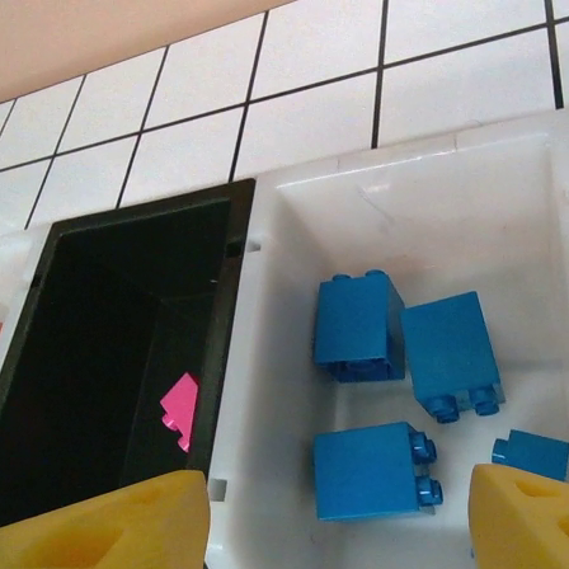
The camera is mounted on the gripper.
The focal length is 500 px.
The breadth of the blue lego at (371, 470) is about 1.8 inches.
